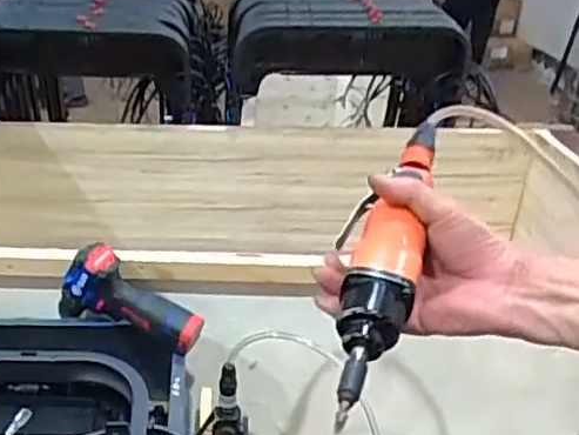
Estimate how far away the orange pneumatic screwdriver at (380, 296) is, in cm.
51.4
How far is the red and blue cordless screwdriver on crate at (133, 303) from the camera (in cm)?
99.4
